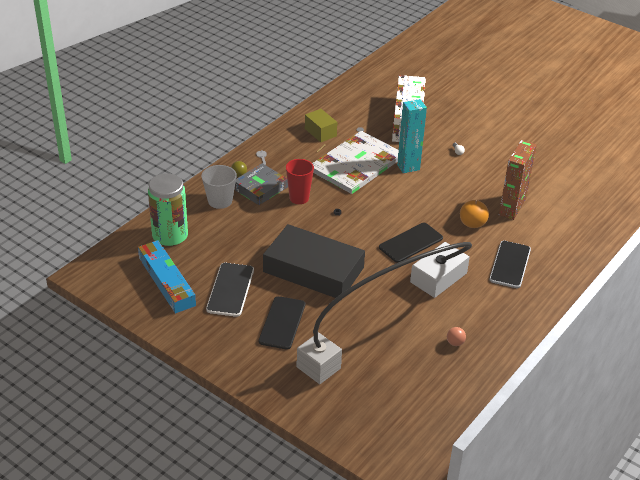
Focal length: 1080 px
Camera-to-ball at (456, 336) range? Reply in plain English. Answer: Somewhere near 2.22 m.
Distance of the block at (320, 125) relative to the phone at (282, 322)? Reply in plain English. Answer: Roughly 0.68 m in a straight line.
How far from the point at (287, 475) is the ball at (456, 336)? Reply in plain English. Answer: Roughly 1.09 m in a straight line.
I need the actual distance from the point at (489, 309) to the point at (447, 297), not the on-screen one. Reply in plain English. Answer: The distance is about 0.09 m.
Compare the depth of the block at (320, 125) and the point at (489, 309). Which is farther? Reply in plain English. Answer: The block at (320, 125), by depth.
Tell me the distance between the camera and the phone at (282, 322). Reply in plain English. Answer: The depth is 2.27 m.
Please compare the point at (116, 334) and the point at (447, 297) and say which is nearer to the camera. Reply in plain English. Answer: The point at (447, 297), by the look of it.
